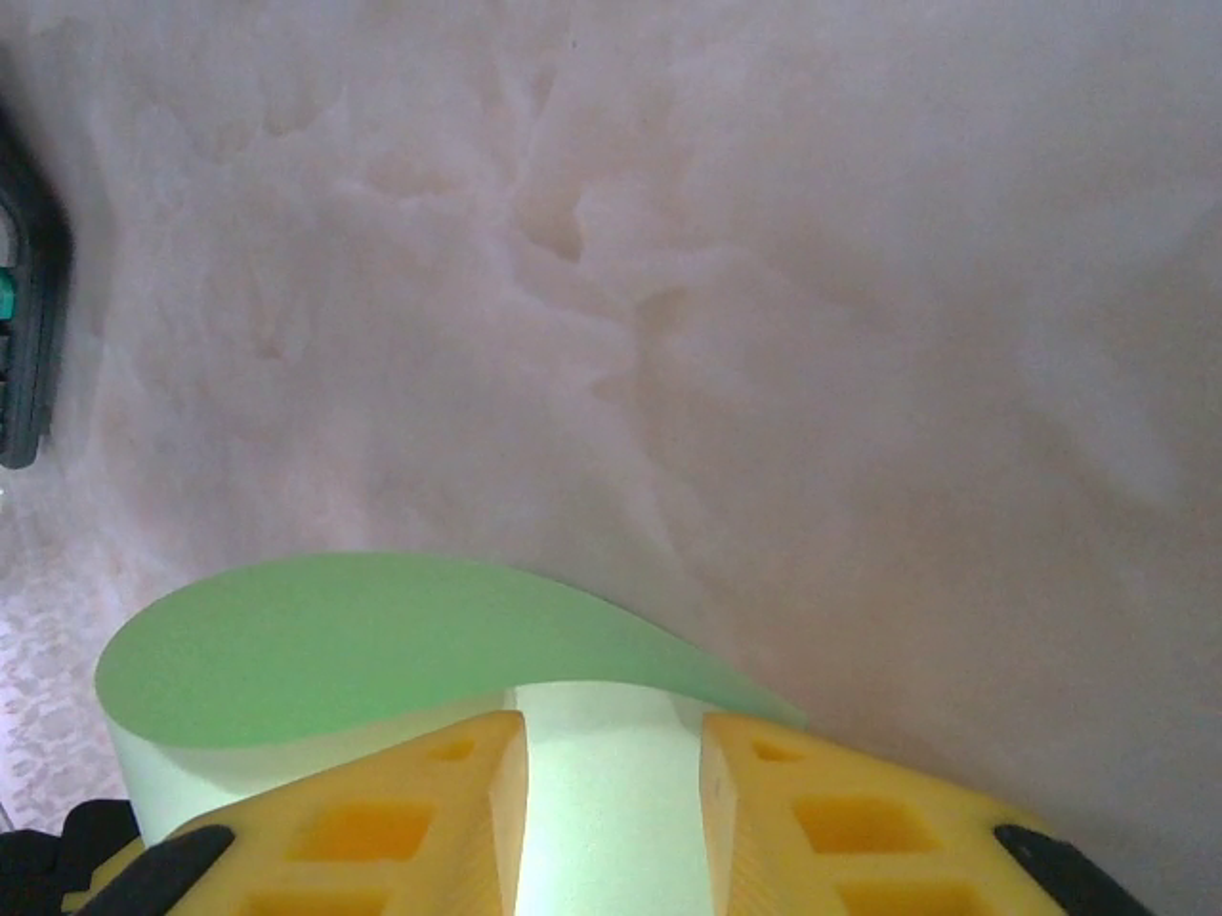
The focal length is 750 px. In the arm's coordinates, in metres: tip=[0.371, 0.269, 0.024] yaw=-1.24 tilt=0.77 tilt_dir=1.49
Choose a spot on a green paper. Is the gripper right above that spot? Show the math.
Green paper: at (455, 628)
Where the gripper would land: (640, 734)
Offset right in the image ≈ -0.027 m
Offset up in the image ≈ 0.009 m
Image right, in the arm's axes = (cos(yaw), sin(yaw)) = (cos(-1.24), sin(-1.24)) = (0.325, -0.946)
Image up, in the arm's axes = (-sin(yaw), cos(yaw)) = (0.946, 0.325)
Move = offset right × image right + offset up × image up = -0.027 × (0.325, -0.946) + 0.009 × (0.946, 0.325) = (0.000, 0.028) m
Target = tip + move = (0.371, 0.269) + (0.000, 0.028) = (0.371, 0.297) m
Distance to move = √(0.000² + 0.028²) = 0.028 m
Lined up (within 0.02 m)? 0.028 ≥ 0.02, so no
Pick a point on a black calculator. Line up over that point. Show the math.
Black calculator: at (35, 243)
Where the gripper would land: (640, 734)
Offset right in the image ≈ -0.225 m
Offset up in the image ≈ 0.080 m
Image right, in the arm's axes = (cos(yaw), sin(yaw)) = (cos(-1.24), sin(-1.24)) = (0.325, -0.946)
Image up, in the arm's axes = (-sin(yaw), cos(yaw)) = (0.946, 0.325)
Move = offset right × image right + offset up × image up = -0.225 × (0.325, -0.946) + 0.080 × (0.946, 0.325) = (0.003, 0.239) m
Target = tip + move = (0.371, 0.269) + (0.003, 0.239) = (0.374, 0.508) m
Distance to move = √(0.003² + 0.239²) = 0.239 m
Lined up to begin with (within 0.02 m)? 0.239 ≥ 0.02, so no
